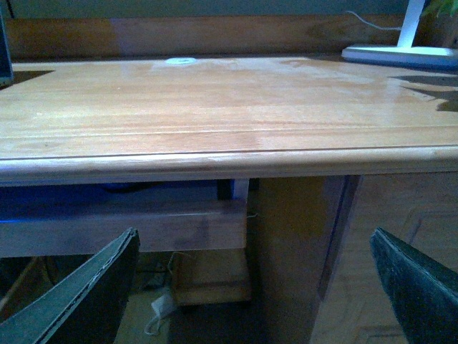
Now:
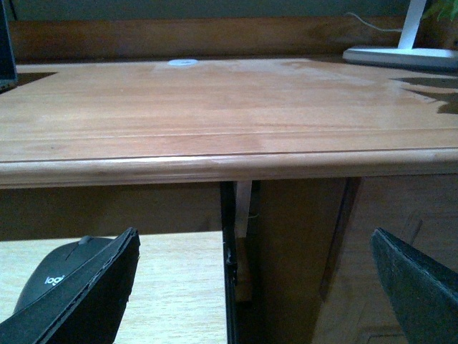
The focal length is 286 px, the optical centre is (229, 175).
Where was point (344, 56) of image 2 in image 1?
[343, 55]
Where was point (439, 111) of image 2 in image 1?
[438, 109]
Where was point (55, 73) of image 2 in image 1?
[52, 71]
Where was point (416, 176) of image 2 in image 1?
[415, 174]
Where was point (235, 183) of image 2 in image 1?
[233, 181]
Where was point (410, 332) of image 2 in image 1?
on the gripper
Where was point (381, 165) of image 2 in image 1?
[380, 162]
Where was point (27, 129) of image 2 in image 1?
[21, 126]
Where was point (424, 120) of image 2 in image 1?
[423, 117]
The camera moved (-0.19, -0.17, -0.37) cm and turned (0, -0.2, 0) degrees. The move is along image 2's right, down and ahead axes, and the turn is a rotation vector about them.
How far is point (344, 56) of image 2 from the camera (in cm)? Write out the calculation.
In image 1: (343, 55)
Lens distortion: small
With the camera's turn undone = (343, 55) rotated by (0, 0.2, 0) degrees = (344, 55)
Parallax in y = 55 − 56 = -1 px, too small to triangulate
Estimated depth ≈ 62.1 cm
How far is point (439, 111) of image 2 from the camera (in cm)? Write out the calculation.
In image 1: (438, 109)
Lens distortion: small
With the camera's turn undone = (438, 109) rotated by (0, 0.2, 0) degrees = (440, 109)
Parallax in y = 109 − 111 = -2 px, too small to triangulate
Estimated depth ≈ 33.4 cm
